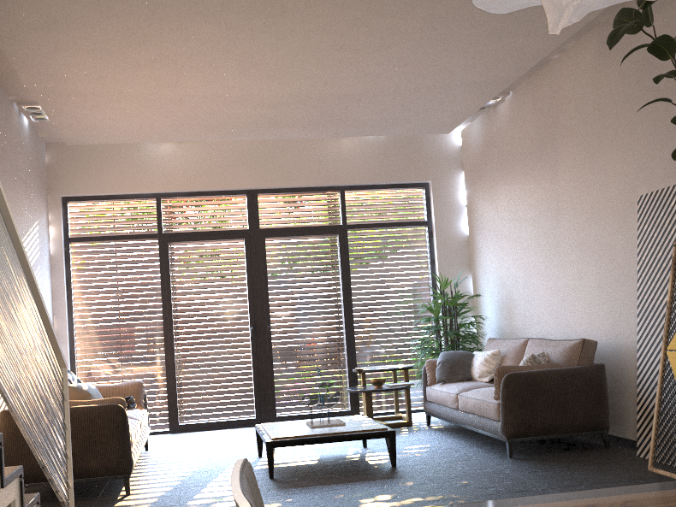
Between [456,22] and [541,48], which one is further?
[541,48]

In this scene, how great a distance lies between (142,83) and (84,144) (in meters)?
2.59

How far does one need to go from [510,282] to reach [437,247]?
53.3 inches

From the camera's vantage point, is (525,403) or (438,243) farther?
(438,243)

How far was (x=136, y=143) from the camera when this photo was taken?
29.8ft

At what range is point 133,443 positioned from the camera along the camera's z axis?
5.81m

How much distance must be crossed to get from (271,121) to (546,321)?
141 inches

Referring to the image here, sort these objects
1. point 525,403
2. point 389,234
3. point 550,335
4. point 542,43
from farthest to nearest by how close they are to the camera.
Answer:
point 389,234
point 550,335
point 542,43
point 525,403

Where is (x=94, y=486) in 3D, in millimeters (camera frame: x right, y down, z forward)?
(-1948, 1868, 5909)

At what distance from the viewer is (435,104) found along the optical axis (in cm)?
815

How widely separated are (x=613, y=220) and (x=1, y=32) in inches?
197

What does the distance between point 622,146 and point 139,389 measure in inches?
197

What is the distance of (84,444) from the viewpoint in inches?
215

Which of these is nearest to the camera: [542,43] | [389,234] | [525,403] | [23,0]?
[23,0]

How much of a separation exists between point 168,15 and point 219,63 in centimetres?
105

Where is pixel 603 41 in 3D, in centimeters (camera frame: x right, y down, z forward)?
(221, -177, 652)

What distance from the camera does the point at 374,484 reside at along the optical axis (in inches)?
213

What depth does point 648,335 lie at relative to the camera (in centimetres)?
584

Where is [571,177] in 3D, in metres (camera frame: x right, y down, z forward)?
(2.15, -0.70, 7.13)

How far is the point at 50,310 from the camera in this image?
8511 millimetres

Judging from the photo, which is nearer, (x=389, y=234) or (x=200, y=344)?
(x=200, y=344)

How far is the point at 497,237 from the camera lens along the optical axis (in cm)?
886

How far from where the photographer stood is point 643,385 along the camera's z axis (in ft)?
19.2
